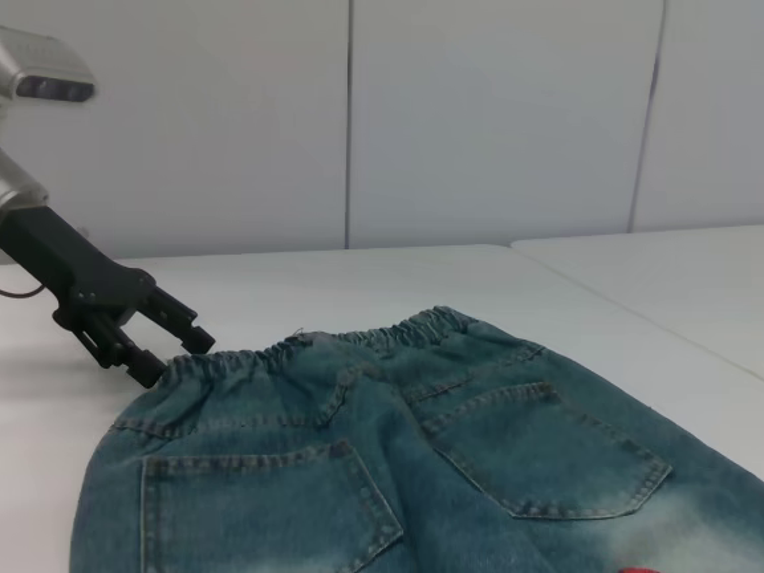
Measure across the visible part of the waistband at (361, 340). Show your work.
Real size ≈ 25.5 cm
Edges: (161, 378), (474, 319)
Size in pixels = √((474 − 161)² + (378 − 319)²) = 319 px
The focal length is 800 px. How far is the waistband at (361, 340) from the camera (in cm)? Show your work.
Distance from the camera = focal length × real size / size in pixels = 800 × 25.5 / 319 = 63.9 cm
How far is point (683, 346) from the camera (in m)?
0.697
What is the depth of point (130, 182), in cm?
84.3
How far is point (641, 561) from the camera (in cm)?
41.0
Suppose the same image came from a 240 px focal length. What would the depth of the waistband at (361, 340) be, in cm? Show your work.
Distance from the camera = focal length × real size / size in pixels = 240 × 25.5 / 319 = 19.2 cm
